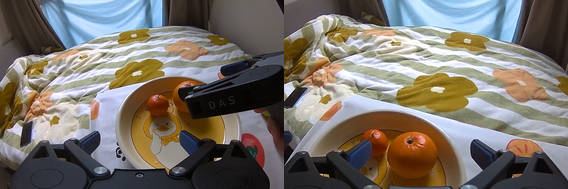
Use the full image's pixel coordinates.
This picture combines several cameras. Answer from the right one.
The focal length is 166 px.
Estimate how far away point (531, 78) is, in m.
0.694
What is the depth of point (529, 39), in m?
1.031
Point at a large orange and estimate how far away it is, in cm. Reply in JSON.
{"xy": [412, 154], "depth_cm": 16.7}
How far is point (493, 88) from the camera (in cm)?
62.1
